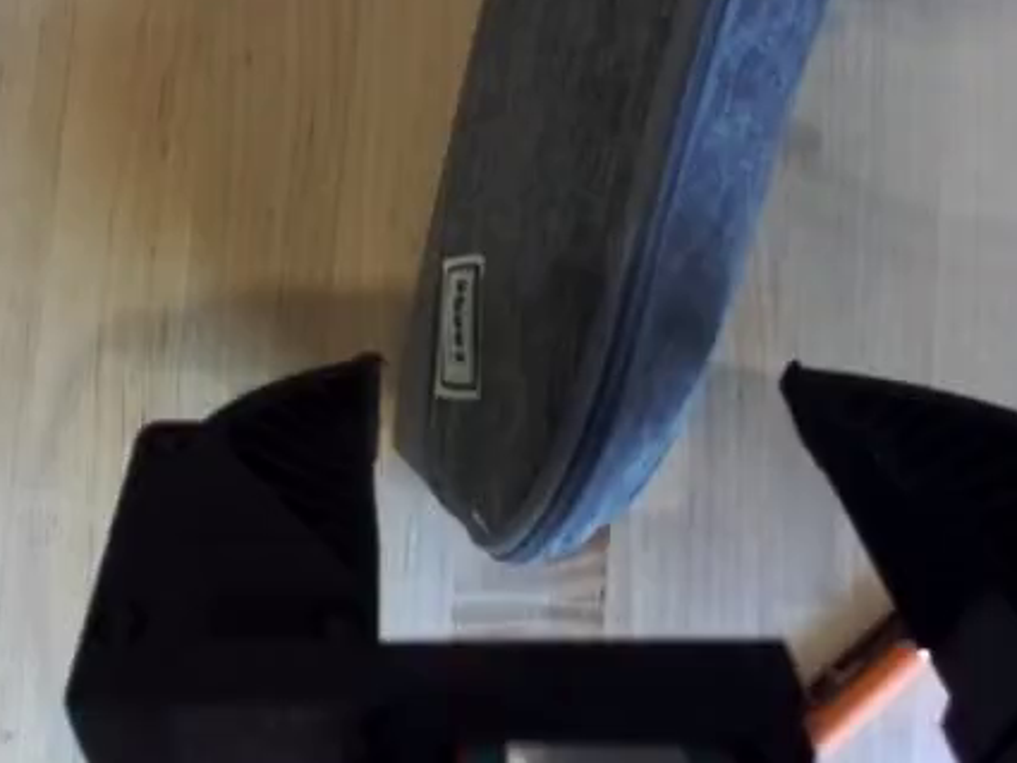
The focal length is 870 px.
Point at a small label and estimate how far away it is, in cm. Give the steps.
Pixel: (455, 388)
Opposite edges: (457, 398), (460, 257)
Span in the image = √((460 − 457)² + (398 − 257)²) = 141 px
True span ≈ 3.9 cm
Distance from the camera = focal length × true span / span in the image = 870 × 3.9 / 141 = 24.1 cm
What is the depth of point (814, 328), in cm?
27.0
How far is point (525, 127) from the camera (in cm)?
22.8
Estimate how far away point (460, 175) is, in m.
0.248
